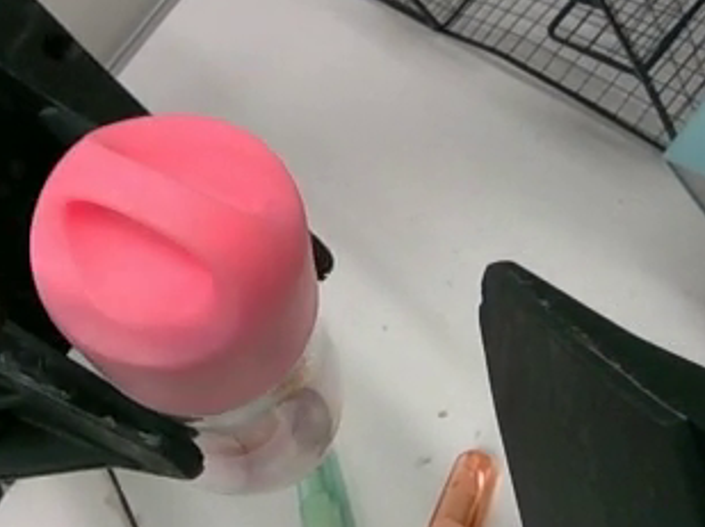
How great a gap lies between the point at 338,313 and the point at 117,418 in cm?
42.0

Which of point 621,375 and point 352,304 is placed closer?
point 621,375

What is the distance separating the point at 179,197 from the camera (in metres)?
0.129

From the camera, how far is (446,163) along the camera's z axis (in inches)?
23.13

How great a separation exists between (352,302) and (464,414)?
0.370ft

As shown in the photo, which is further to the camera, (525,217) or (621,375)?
(525,217)

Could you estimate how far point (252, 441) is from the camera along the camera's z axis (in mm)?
172

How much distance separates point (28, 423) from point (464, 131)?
430 millimetres

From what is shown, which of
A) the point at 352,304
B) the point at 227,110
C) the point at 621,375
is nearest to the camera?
the point at 621,375

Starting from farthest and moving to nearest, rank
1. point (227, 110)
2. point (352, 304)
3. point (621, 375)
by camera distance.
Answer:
point (227, 110) > point (352, 304) > point (621, 375)

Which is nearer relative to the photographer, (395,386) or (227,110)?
(395,386)

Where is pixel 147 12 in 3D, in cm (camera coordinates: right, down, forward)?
(-23.5, -28.6, 99.3)

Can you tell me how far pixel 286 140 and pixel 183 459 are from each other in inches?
20.98

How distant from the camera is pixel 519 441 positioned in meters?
0.132

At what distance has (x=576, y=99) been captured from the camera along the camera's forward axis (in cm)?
54.3

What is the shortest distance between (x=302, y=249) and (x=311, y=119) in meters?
0.553

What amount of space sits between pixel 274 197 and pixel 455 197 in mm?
445

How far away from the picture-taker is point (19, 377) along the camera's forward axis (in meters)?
0.171

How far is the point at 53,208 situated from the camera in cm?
13.7

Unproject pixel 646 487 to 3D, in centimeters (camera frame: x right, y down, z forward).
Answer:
(2.7, 2.0, 8.8)

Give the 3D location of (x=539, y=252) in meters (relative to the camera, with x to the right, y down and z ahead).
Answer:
(0.104, -0.008, 0.521)

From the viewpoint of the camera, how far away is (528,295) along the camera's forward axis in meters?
0.127

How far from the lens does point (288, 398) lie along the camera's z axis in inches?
6.49
